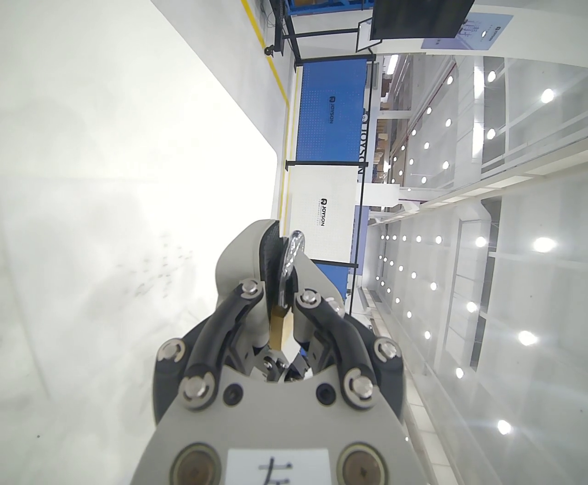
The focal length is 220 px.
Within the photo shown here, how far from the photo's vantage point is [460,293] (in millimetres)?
4869

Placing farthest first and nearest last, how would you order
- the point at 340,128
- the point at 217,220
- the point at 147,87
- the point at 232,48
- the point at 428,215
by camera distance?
the point at 428,215
the point at 340,128
the point at 232,48
the point at 217,220
the point at 147,87

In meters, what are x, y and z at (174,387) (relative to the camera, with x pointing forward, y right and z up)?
(0.070, -0.037, -0.048)

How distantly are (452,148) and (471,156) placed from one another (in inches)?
31.24

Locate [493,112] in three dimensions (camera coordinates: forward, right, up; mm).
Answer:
(3764, 3844, 2424)

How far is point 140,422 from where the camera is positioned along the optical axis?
0.967ft

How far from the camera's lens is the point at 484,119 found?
3.956 m

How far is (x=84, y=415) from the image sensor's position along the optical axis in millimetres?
211

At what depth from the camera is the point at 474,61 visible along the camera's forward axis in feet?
12.614

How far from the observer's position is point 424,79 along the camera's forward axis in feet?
17.263

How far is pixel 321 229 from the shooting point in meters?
3.180

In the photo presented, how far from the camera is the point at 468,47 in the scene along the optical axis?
89.08 inches

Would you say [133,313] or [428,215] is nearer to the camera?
[133,313]

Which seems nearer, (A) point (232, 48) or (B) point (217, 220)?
(B) point (217, 220)

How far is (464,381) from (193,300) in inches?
251.83

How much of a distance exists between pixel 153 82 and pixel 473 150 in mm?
5673

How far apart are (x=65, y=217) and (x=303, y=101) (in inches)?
141.77

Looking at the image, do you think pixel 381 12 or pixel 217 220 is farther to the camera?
pixel 381 12

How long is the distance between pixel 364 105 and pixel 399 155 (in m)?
4.014

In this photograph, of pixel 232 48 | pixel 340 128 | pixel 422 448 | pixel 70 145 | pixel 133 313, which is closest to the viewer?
pixel 70 145

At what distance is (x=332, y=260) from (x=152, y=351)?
297.6 centimetres

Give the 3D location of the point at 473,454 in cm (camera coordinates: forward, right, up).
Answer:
(381.7, 370.8, -419.6)

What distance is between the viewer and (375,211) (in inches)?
284.73
